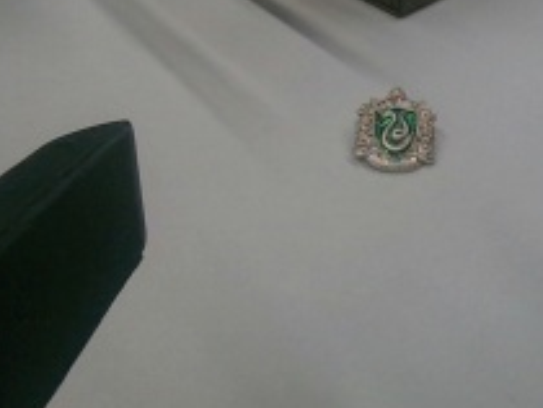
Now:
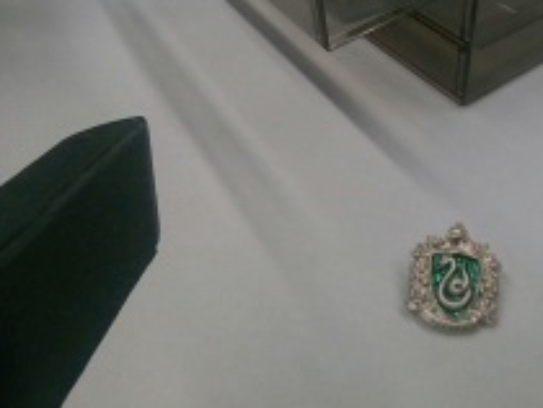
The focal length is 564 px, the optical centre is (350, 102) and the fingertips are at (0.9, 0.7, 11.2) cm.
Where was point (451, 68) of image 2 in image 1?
out of view
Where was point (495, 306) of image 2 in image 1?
[431, 148]
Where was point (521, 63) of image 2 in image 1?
out of view
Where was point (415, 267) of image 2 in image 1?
[360, 122]
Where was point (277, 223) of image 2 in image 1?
[236, 107]
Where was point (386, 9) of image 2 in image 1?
out of view
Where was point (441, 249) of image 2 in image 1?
[382, 106]
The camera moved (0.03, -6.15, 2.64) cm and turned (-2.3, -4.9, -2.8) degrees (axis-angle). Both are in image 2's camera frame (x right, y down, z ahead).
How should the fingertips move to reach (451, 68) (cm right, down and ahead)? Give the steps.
Match in image 1: out of view, so can't triangulate
Estimated depth ≈ 28.8 cm
Right of the camera = (x - centre x) × depth / focal length = (451 - 350) × 28.8 / 564 = 5.2 cm
Down from the camera = (y - centre y) × depth / focal length = (68 - 102) × 28.8 / 564 = -1.7 cm
From the fingertips = (right, down, depth) - fingertips = (5.2, -1.7, 28.8) - (0.9, 0.7, 11.2) = (4.3, -2.4, 17.6) cm
Would closing now pinch that exact spot? no
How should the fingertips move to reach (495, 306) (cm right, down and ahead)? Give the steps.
Match in image 1: (431, 148)
Lens distortion: small
Without the rotation = (431, 148) rotated by (2.3, 4.9, 2.8) degrees = (479, 131)
Shift in y = 131 - 306 = -175 px
Pixels from centre = 131 - 102 = 29 px
Depth = (focal length × move down - pixels from centre × move ahead) / shift = (564 × (-6.15) - 29 × 2.64) / (-175) = (-3468.6 - 76.56) / (-175) = -3545.16 / (-175) = 20.3 cm
Right of the camera = (x - centre x) × depth / focal length = (495 - 350) × 20.3 / 564 = 5.2 cm
Down from the camera = (y - centre y) × depth / focal length = (306 - 102) × 20.3 / 564 = 7.3 cm
From the fingertips = (right, down, depth) - fingertips = (5.2, 7.3, 20.3) - (0.9, 0.7, 11.2) = (4.3, 6.6, 9.1) cm
Would closing now pinch that exact spot? no
